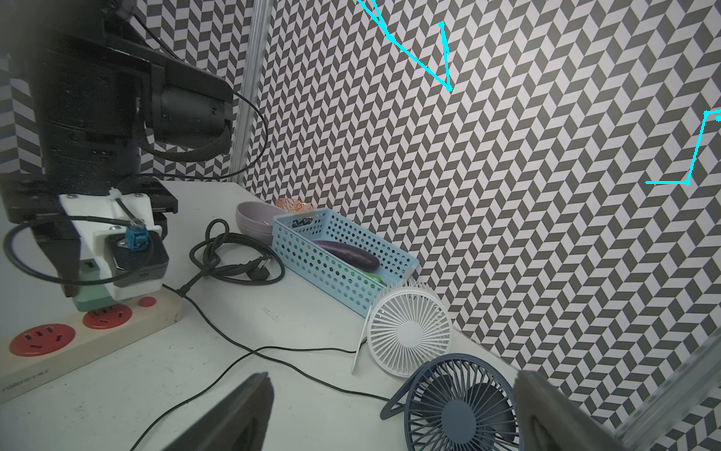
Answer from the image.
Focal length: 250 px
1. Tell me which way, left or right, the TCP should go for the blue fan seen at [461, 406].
right
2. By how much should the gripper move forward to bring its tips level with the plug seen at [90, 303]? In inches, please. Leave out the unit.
5.6
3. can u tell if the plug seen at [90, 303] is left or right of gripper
left
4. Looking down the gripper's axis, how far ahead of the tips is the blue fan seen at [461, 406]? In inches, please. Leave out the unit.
4.0
